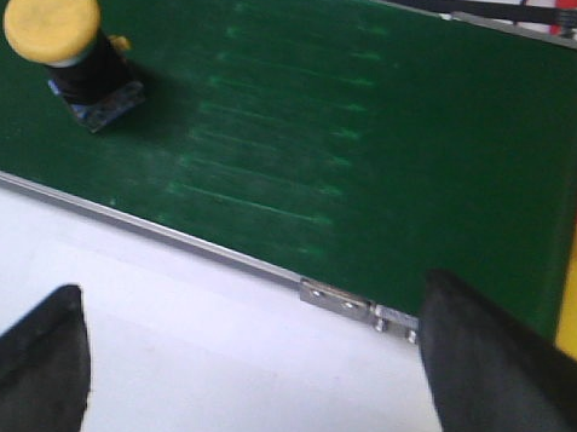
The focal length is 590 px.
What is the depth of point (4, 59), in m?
0.319
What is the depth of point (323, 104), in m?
0.298
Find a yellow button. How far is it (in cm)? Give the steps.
Location: (53, 12)
Opposite edges: (4, 19), (99, 19)
Apparent size = 99 − 4 = 95 px
Actual size ≈ 3.7 cm
Distance from the camera = focal length × actual size ÷ apparent size = 590 × 3.7 ÷ 95 = 23.0 cm
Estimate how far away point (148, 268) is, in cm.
35.1
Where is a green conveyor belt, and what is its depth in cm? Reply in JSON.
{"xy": [361, 144], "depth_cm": 29.0}
